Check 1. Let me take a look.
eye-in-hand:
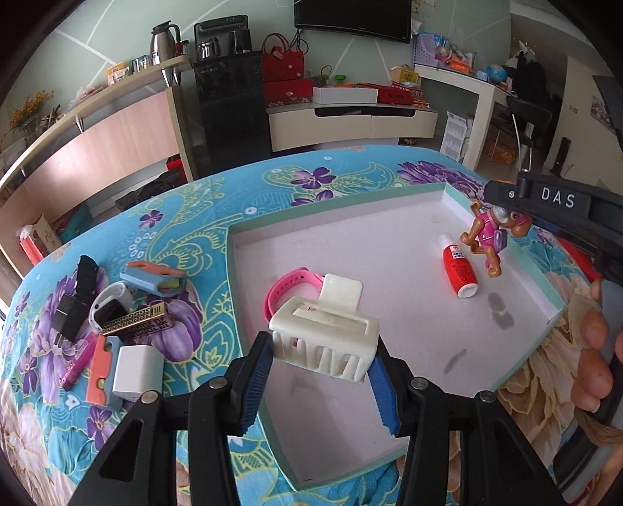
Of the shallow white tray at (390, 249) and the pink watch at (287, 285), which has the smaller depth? In the depth comparison of the shallow white tray at (390, 249) and the pink watch at (287, 285), the closer one is the pink watch.
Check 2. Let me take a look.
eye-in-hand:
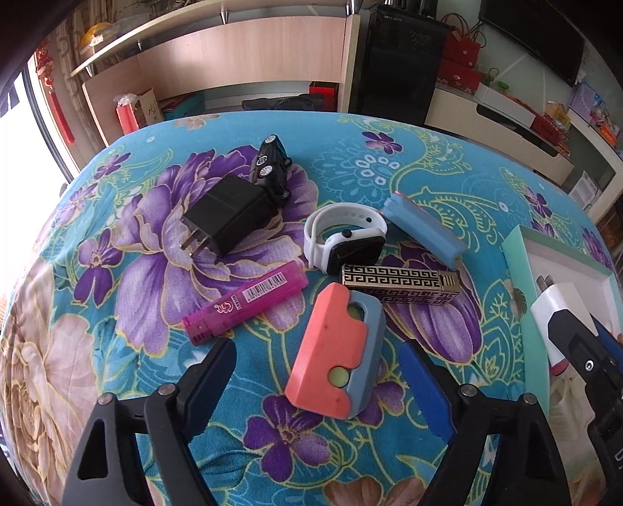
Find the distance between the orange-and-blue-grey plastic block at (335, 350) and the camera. From the viewpoint of this photo, the orange-and-blue-grey plastic block at (335, 350) is 11.3 cm away.
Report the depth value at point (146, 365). The depth of point (146, 365) is 11.4 cm.
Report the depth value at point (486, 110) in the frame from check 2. Looking through the camera, point (486, 110) in the frame from check 2 is about 79.3 cm away.
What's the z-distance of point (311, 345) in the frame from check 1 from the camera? The depth of point (311, 345) in the frame from check 1 is 10.4 cm.
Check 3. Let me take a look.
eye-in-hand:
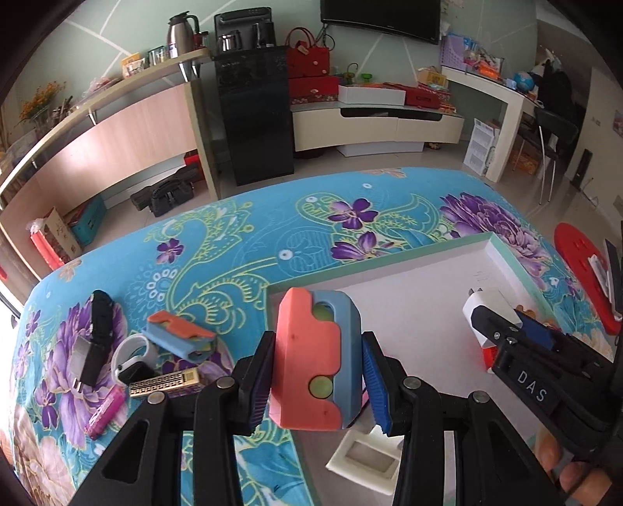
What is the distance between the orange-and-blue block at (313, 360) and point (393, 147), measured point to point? In the real scene, the orange-and-blue block at (313, 360) and point (393, 147) are separated by 163.8 cm, point to point.
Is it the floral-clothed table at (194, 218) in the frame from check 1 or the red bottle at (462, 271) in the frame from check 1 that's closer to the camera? Between the floral-clothed table at (194, 218) in the frame from check 1 and the red bottle at (462, 271) in the frame from check 1, the one that comes first in depth is the red bottle.
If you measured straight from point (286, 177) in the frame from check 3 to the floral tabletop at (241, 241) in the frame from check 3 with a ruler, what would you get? As the crow flies, point (286, 177) in the frame from check 3 to the floral tabletop at (241, 241) in the frame from check 3 is 104.9 cm.
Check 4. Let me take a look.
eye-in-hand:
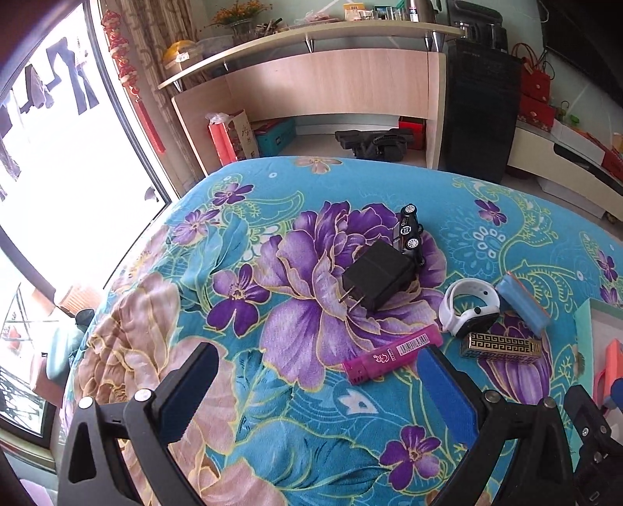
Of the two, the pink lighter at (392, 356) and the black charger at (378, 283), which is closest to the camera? Looking at the pink lighter at (392, 356) and the black charger at (378, 283), what sits nearer the lens is the pink lighter.
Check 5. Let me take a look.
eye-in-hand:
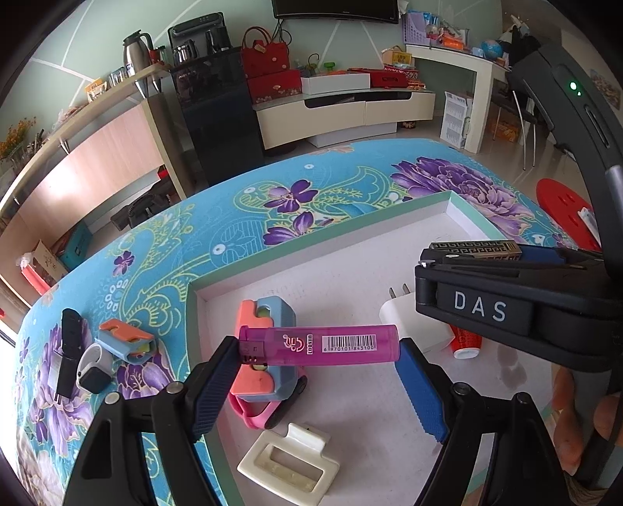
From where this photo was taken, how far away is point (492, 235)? Along the camera's viewing axis, point (492, 235) is 19.4 cm out.
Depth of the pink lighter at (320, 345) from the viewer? From the look of it, the pink lighter at (320, 345) is 11.1 cm from the camera.
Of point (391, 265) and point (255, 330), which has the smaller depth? From the camera's viewpoint, the closer of point (391, 265) and point (255, 330) is point (255, 330).
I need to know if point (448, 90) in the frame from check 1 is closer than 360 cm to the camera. yes
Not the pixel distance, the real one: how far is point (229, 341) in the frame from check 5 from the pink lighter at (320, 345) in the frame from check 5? The estimated distance from the pink lighter at (320, 345) in the frame from check 5 to point (229, 341) in the frame from check 5 is 4.3 cm.
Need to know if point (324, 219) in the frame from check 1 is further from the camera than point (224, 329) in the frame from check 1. yes
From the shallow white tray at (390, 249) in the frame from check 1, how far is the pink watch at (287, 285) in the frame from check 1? The distance separating the shallow white tray at (390, 249) in the frame from check 1 and the pink watch at (287, 285) in the frame from check 1 is roughly 11.2 cm.
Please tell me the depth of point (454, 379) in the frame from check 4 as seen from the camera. Looking through the camera, point (454, 379) in the frame from check 4 is about 7.6 cm away.
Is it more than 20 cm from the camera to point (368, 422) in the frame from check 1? no
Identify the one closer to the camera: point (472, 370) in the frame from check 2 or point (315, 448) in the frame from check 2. For point (472, 370) in the frame from check 2 versus point (315, 448) in the frame from check 2, closer to the camera is point (315, 448) in the frame from check 2.
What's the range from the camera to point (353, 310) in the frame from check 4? The distance between the lens and point (353, 310) in the frame from check 4 is 19.1 cm.
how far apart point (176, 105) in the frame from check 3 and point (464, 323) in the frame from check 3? Measured in 3D, the distance from point (176, 105) in the frame from check 3 to point (464, 323) in the frame from check 3 is 138.2 cm.
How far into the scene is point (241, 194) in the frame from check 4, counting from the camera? The depth of point (241, 194) in the frame from check 4 is 33.4 cm.
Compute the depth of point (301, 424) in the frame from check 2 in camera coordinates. From the look of it, point (301, 424) in the frame from check 2 is 10.8 cm from the camera.
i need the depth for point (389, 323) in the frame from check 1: Point (389, 323) in the frame from check 1 sits 18.4 cm from the camera.
